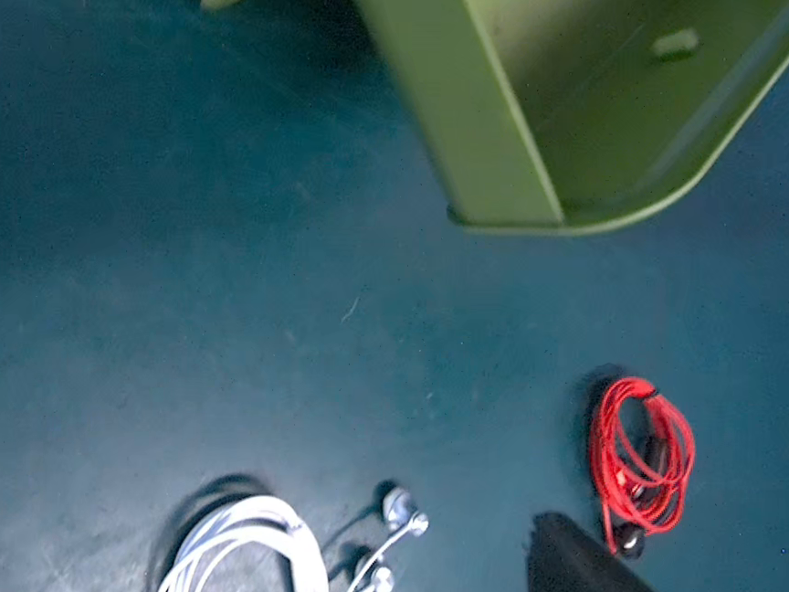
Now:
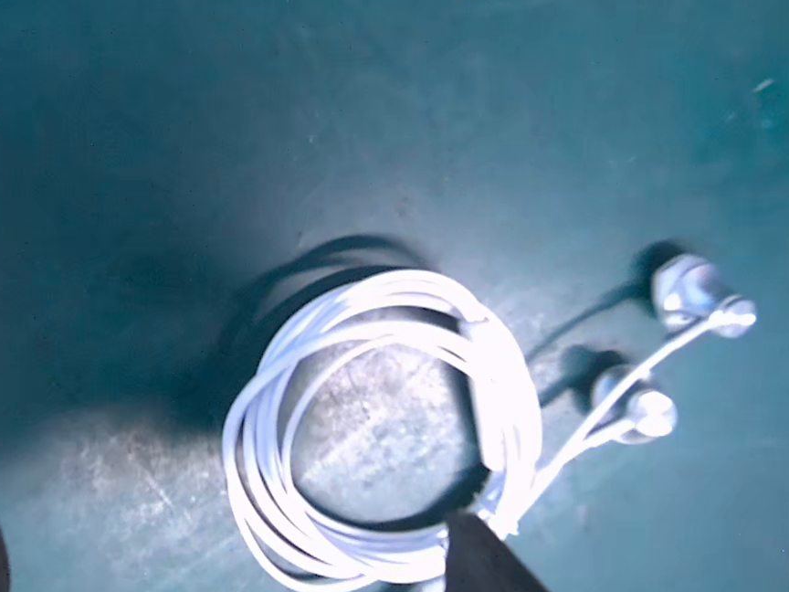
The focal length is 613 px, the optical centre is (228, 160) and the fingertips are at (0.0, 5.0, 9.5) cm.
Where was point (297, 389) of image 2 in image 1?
[199, 573]
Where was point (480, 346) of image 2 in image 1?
[297, 541]
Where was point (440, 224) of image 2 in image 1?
[277, 467]
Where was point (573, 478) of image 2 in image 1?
out of view
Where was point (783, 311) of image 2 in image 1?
[445, 521]
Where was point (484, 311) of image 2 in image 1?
[299, 521]
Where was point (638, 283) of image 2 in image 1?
[376, 504]
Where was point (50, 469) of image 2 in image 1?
out of view
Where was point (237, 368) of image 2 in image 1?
[163, 560]
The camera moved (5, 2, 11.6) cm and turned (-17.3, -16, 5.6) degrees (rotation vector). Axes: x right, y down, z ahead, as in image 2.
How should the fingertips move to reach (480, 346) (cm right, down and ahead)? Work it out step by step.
Match in image 1: (297, 541)
Lens distortion: small, but non-square pixels can throw off triangulation
Depth: about 12.7 cm
Right of the camera: about 5.2 cm
Down from the camera: about 3.6 cm
From the fingertips = (right, down, depth) - fingertips = (5.2, 3.6, 12.7) - (0.0, 5.0, 9.5) = (5.2, -1.4, 3.2) cm
Is that point where the fingertips would close? no
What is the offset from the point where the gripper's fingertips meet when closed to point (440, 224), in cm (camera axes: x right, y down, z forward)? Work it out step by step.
Match in image 1: (277, 467)
Lens distortion: small, but non-square pixels can throw off triangulation
Depth: about 13.1 cm
Right of the camera = (x - centre x) * depth / focal length = (440 - 228) * 13.1 / 613 = 4.5 cm
Down from the camera = (y - centre y) * depth / focal length = (224 - 160) * 13.1 / 613 = 1.4 cm
From the fingertips = (right, down, depth) - fingertips = (4.5, 1.4, 13.1) - (0.0, 5.0, 9.5) = (4.5, -3.6, 3.6) cm
Is that point where the fingertips would close? no
